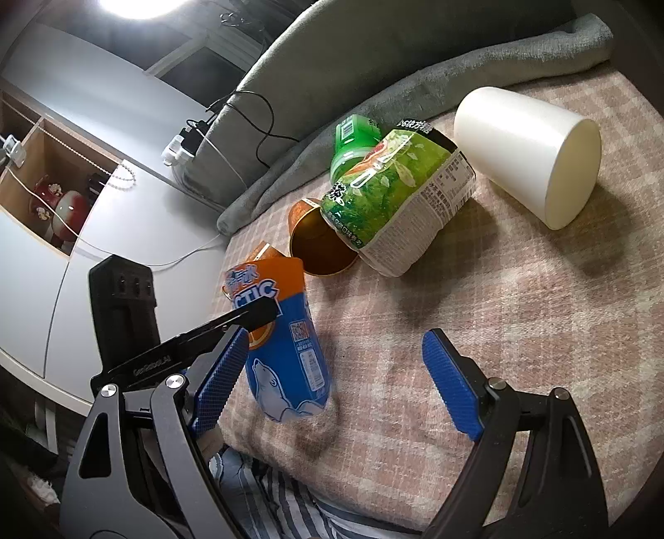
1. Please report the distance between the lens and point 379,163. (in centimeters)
15.7 cm.
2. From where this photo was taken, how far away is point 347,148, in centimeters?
23.9 cm.
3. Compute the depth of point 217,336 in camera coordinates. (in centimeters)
14.5 cm.
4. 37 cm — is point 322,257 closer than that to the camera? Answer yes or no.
Yes.
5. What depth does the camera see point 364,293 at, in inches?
9.1 in.
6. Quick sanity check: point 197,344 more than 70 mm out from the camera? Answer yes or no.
Yes.
